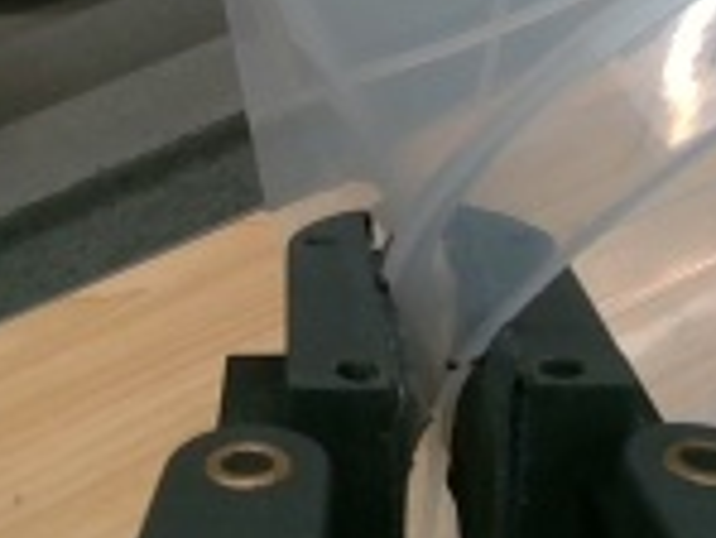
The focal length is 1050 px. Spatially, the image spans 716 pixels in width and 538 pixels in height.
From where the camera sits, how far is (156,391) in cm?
41.6

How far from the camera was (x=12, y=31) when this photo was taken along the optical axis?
5.824 feet

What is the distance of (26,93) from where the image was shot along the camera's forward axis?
64.53 inches

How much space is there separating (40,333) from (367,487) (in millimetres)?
392

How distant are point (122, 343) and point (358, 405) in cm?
37.1

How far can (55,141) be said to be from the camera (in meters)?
1.542

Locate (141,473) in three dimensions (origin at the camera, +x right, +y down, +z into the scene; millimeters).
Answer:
(-82, 76, 390)

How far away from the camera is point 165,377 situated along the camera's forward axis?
42.1 centimetres

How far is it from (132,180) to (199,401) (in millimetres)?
1096

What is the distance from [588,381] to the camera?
0.079 m

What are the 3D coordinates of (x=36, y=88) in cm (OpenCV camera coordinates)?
(-52.1, -29.1, 164.8)

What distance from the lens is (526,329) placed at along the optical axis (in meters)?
0.086

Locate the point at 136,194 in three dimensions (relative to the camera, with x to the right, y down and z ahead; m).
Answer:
(-0.309, -0.104, 1.435)

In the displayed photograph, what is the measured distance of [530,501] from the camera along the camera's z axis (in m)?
0.081

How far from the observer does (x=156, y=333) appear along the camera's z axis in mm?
438

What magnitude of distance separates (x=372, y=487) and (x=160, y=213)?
1.348 meters
